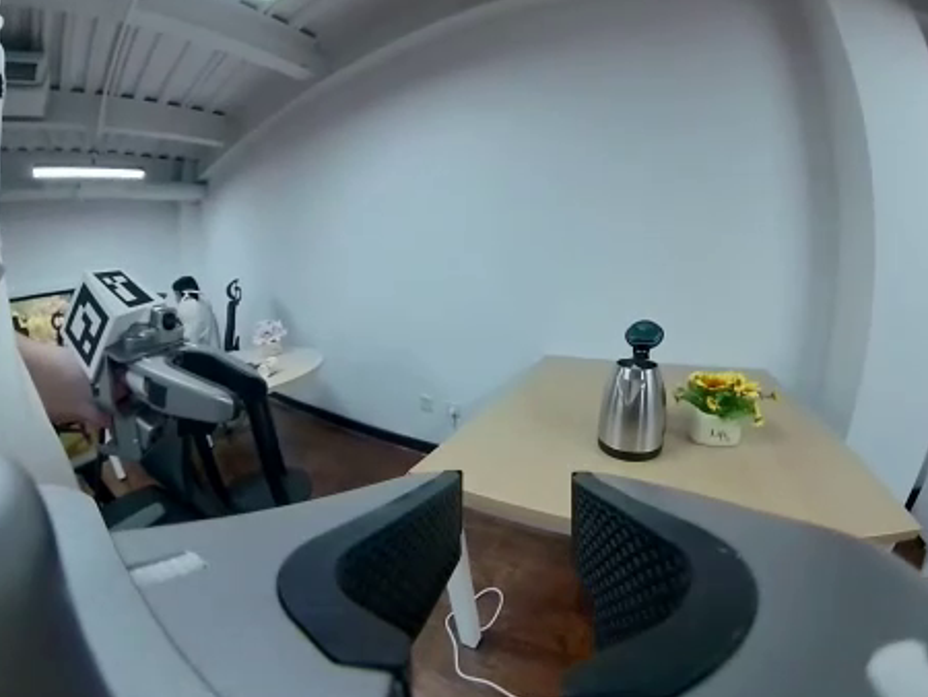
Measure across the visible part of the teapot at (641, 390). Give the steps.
Real span ≈ 12.8 cm
Edges: (605, 390), (665, 390)
Apparent span = 665 - 605 = 60 px
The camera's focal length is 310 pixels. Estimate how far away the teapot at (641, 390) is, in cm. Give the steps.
Distance from the camera = focal length × real span / apparent span = 310 × 12.8 / 60 = 66.1 cm
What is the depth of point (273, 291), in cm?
238.4
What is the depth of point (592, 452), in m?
0.667
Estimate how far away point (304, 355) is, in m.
1.498
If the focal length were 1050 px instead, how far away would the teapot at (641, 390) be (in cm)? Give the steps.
Distance from the camera = focal length × real span / apparent span = 1050 × 12.8 / 60 = 224.0 cm
